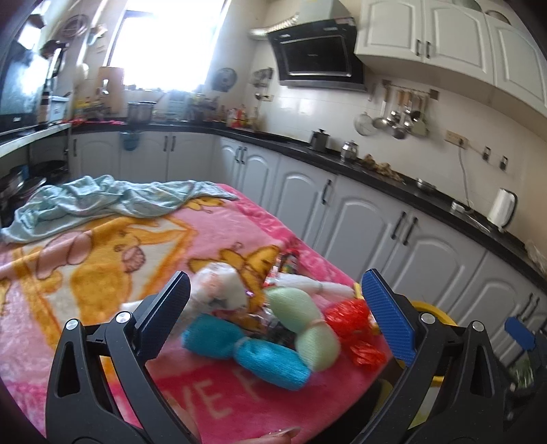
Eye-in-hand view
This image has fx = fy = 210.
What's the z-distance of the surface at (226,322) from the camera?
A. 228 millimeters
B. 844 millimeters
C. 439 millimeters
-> A
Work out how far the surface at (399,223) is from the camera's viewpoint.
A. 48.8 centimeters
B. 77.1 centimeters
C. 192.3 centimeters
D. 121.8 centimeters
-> B
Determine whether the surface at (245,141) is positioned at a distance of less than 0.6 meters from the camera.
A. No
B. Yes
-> A
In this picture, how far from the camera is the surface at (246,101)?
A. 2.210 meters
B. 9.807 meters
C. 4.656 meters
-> A
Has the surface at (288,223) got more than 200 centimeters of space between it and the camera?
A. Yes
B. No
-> B
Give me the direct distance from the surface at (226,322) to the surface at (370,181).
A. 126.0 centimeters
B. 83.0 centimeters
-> B
